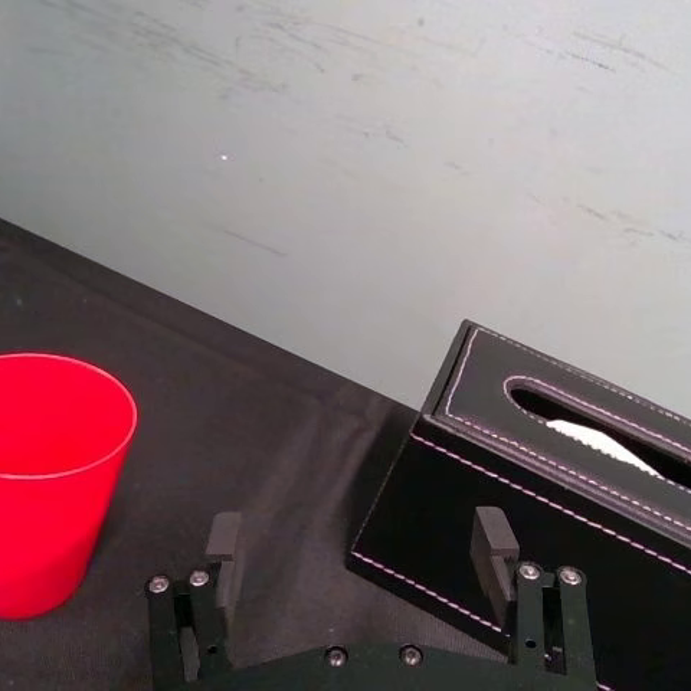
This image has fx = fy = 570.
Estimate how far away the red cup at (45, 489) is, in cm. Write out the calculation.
True span: about 9.1 cm
Opposite edges: (13, 355), (70, 593)
Span in pixels = sqrt((70 - 13)^2 + (593 - 355)^2) = 245 px
Depth = focal length * true span / span in pixels = 570 * 9.1 / 245 = 21.2 cm
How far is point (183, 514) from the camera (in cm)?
27.1
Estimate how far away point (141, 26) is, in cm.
65.8
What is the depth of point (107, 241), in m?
0.787
